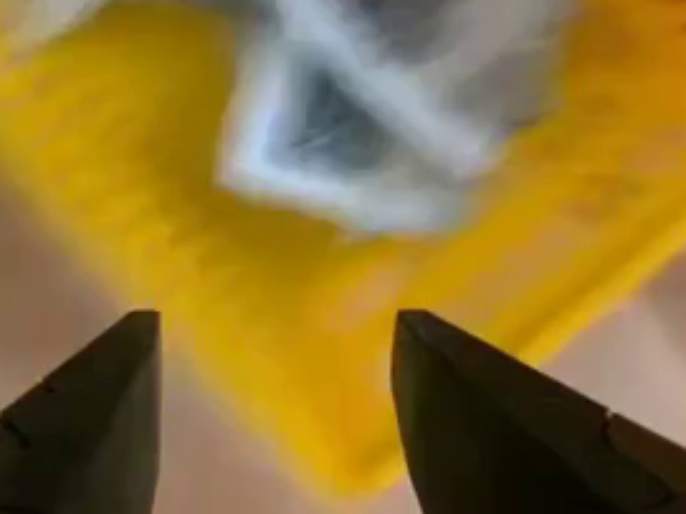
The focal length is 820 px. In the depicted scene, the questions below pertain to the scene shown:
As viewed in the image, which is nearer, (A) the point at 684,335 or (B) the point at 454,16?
(B) the point at 454,16

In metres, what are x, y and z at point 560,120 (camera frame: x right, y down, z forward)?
(0.046, -0.030, 0.186)

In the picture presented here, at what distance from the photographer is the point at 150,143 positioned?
17.5 centimetres

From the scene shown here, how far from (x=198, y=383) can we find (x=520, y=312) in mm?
80

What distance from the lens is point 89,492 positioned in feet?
0.215

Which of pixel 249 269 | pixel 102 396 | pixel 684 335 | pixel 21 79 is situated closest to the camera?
pixel 102 396

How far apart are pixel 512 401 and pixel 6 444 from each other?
4.6cm

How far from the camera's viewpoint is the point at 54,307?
0.600ft

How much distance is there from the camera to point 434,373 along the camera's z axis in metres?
0.093

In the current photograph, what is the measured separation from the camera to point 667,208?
0.498ft

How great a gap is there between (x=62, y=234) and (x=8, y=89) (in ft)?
0.113

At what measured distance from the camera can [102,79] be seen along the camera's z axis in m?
0.169

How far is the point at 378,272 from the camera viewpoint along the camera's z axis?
0.184m

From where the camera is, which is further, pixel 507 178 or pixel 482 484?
pixel 507 178

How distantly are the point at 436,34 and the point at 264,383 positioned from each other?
0.276ft

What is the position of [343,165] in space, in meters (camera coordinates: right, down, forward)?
(-0.001, -0.018, 0.167)

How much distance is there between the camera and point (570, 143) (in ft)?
0.586

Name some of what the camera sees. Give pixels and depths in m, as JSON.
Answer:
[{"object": "yellow basket", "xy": [631, 105], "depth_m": 0.176}]
